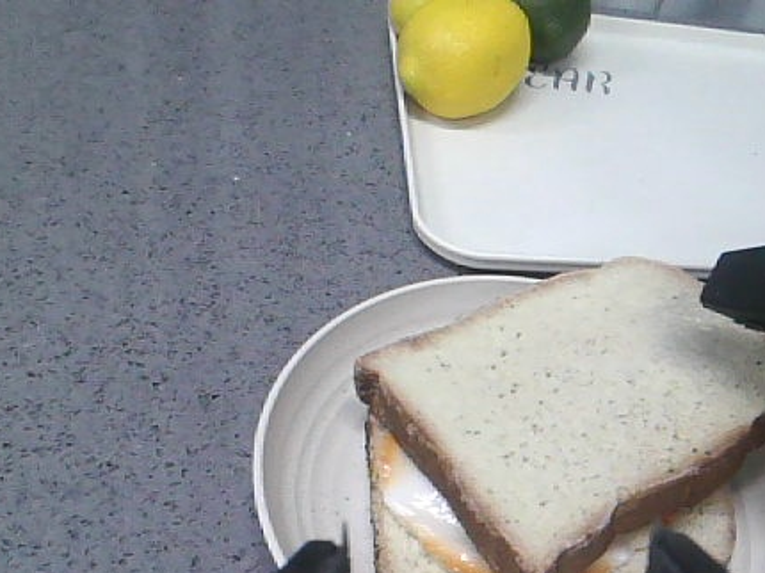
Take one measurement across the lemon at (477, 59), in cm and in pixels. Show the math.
True span ≈ 7.2 cm
Edge pixels: (397, 59), (527, 59)
Span in pixels = 527 − 397 = 130 px
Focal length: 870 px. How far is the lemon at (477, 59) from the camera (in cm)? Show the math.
Distance = focal length × true span ÷ span in pixels = 870 × 7.2 ÷ 130 = 48.2 cm
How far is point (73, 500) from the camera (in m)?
0.300
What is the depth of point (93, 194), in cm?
40.8
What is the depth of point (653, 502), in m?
0.292
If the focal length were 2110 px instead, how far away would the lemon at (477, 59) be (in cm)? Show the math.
Distance = focal length × true span ÷ span in pixels = 2110 × 7.2 ÷ 130 = 116.9 cm
